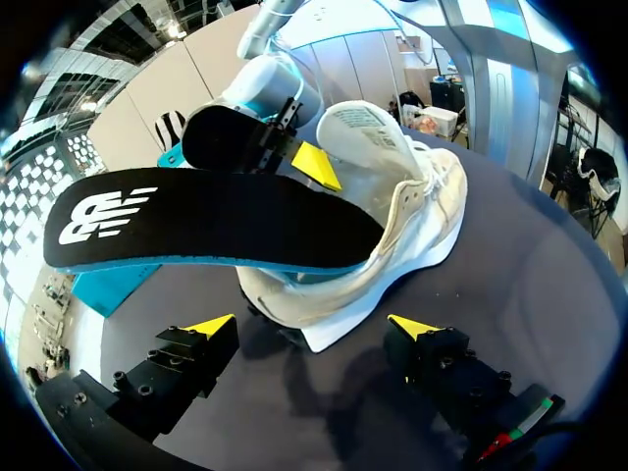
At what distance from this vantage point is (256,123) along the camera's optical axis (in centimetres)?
17.7

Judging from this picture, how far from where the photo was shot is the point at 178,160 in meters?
1.320

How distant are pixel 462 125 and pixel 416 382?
262.9cm

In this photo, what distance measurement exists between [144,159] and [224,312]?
246.3 centimetres

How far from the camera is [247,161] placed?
186mm

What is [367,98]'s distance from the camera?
209.3 cm

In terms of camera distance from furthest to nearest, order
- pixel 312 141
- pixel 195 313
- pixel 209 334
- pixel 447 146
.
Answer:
pixel 312 141
pixel 447 146
pixel 195 313
pixel 209 334

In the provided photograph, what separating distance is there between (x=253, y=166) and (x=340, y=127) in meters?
0.090

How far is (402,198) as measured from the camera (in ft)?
0.421

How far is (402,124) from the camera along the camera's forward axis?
1936mm

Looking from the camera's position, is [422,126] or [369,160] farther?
[422,126]

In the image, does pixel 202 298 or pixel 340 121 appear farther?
pixel 202 298

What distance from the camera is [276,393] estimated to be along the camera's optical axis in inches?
6.15

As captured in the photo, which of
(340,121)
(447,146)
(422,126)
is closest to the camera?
(340,121)

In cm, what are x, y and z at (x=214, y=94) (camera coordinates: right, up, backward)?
(-97.3, 144.7, -151.6)

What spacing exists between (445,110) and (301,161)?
2.544 meters

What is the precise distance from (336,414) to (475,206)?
29.1 centimetres

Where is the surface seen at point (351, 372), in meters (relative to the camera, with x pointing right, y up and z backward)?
(0.035, -0.116, -0.153)

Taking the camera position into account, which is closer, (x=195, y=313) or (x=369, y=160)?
(x=369, y=160)

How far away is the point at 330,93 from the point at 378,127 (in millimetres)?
2382

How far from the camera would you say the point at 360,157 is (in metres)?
0.168

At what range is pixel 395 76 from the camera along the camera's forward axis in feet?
6.329

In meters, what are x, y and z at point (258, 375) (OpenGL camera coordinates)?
(-0.055, -0.137, -0.174)
